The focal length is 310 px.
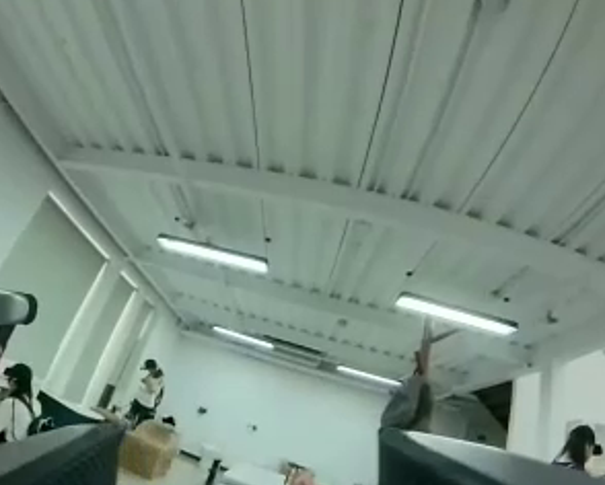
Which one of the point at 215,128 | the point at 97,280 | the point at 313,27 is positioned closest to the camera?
the point at 313,27

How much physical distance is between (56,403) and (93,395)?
186.0 cm

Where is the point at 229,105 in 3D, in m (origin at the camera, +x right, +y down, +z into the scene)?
(-0.441, -0.886, 1.899)

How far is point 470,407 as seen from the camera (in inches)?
210.87

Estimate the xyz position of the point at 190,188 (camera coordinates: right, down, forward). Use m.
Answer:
(-0.995, -0.510, 2.682)

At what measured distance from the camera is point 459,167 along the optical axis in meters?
1.891

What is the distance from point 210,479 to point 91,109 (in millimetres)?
2889

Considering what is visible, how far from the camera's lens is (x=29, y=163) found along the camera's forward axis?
2222mm

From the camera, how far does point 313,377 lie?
205.30 inches

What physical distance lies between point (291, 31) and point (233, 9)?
312 millimetres

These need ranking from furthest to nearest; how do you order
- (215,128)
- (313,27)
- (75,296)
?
(75,296), (215,128), (313,27)

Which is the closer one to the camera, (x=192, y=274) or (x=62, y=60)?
(x=62, y=60)

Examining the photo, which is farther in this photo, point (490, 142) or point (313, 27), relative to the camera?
point (490, 142)

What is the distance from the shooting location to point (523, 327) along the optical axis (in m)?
3.217

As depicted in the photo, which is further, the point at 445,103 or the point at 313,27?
the point at 445,103

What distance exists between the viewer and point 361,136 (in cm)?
190.4

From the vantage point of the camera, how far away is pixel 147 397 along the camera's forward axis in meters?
4.082

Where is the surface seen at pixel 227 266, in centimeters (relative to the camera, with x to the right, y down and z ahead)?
(-97.5, 30.3, 397.4)

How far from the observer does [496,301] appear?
9.729 ft

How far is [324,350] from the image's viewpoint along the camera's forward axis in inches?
201.05

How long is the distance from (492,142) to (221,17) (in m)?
1.608

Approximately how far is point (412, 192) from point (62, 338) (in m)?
4.225

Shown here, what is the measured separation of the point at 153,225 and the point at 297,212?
6.139ft
